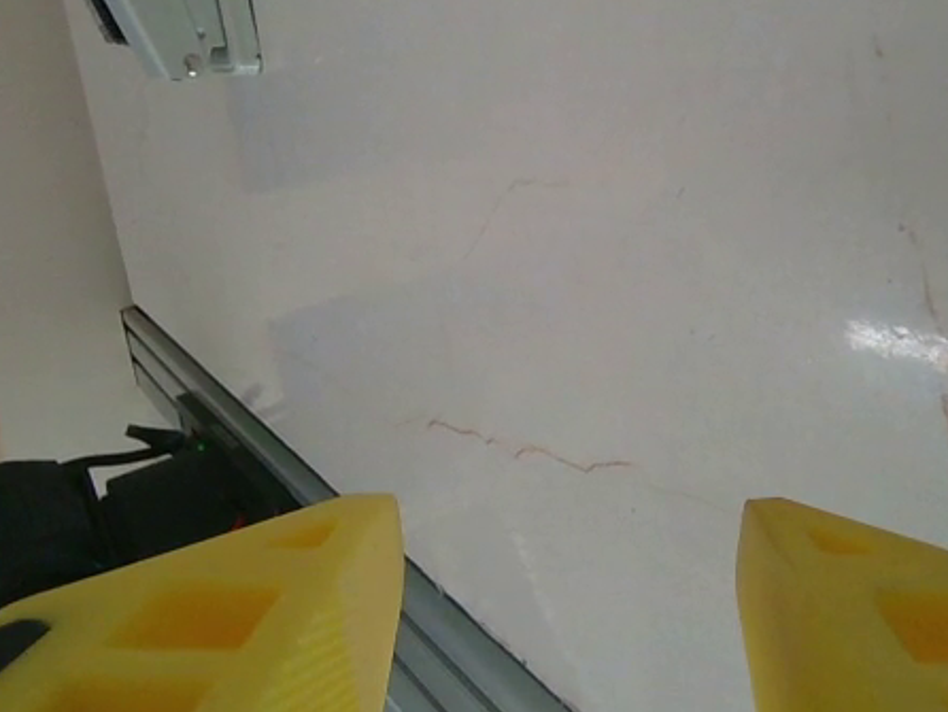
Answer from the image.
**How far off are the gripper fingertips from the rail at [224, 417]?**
About 441 mm

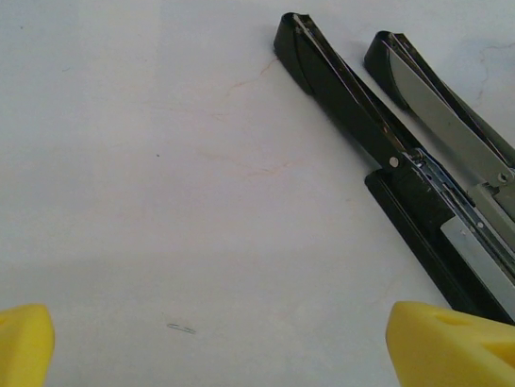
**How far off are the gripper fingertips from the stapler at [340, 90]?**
About 197 mm

